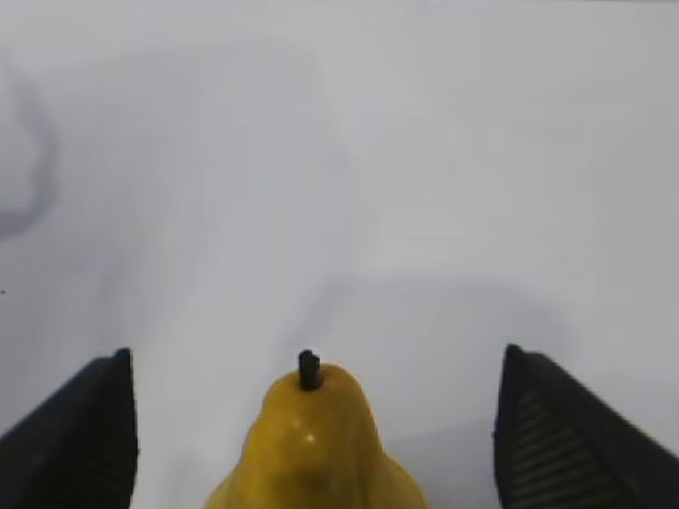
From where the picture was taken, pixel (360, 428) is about 157 mm away.
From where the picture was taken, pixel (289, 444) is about 146 mm away.
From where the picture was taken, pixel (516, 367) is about 113 mm away.
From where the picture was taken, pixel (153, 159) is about 374 mm away.
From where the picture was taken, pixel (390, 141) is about 368 mm away.
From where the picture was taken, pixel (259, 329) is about 288 mm away.
